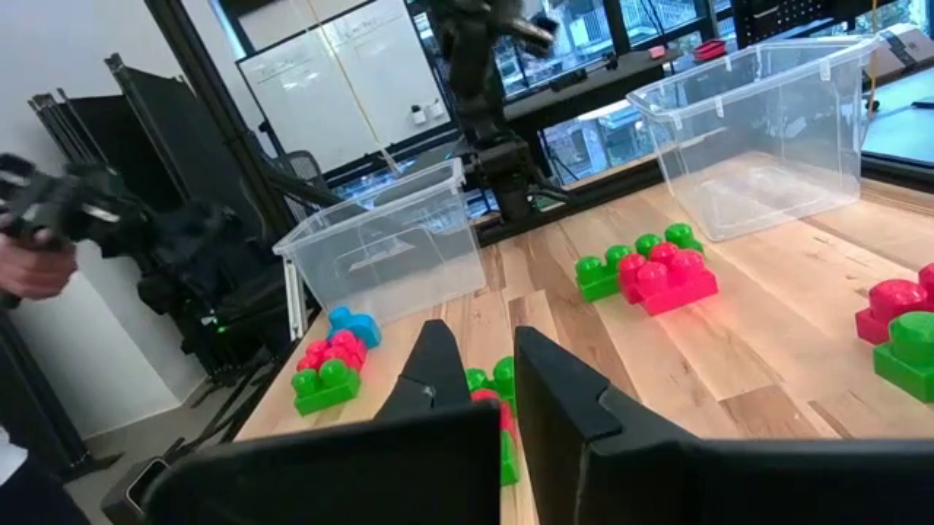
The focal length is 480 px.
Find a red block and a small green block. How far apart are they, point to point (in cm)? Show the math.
Red block: at (666, 282), depth ≈ 41.5 cm
Small green block: at (902, 358), depth ≈ 26.6 cm
Gap across the image ≈ 8.4 cm
Depth gap = 41.5 − 26.6 = 14.9 cm
Distance = √(gap across the image² + depth gap²) = √(8.4² + 14.9²) = 17.1 cm
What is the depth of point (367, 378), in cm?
51.7
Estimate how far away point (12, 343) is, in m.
2.430
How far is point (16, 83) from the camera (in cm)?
257.1
